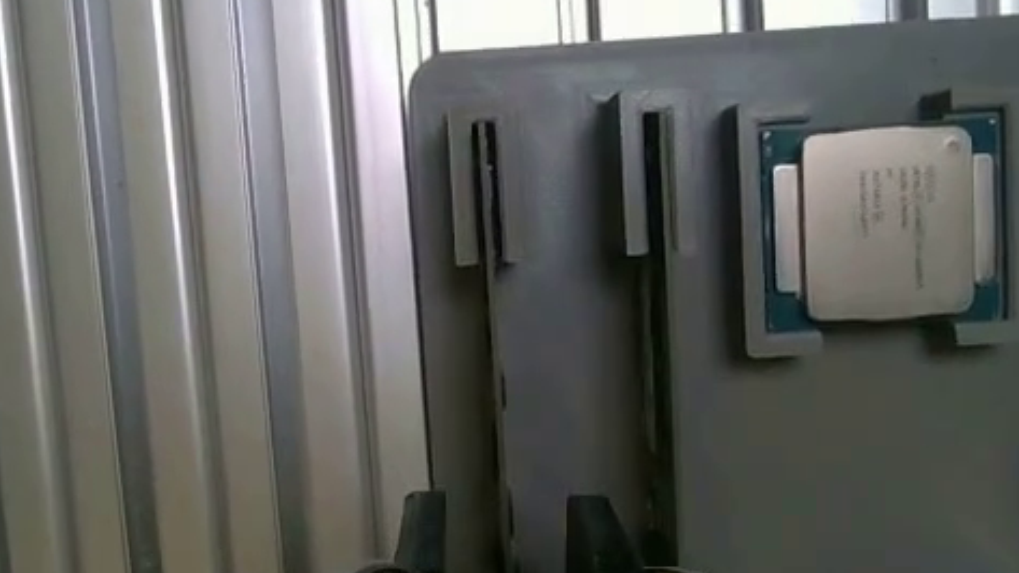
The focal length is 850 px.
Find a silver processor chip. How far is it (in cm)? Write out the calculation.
Position in the image: (890, 188)
Opposite edges: (885, 128), (891, 319)
Span in pixels = √((891 − 885)² + (319 − 128)²) = 191 px
Actual span ≈ 4.2 cm
Distance = focal length × actual span ÷ span in pixels = 850 × 4.2 ÷ 191 = 18.7 cm
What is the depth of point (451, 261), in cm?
20.7
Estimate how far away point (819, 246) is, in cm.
18.7
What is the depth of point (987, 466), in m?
0.203
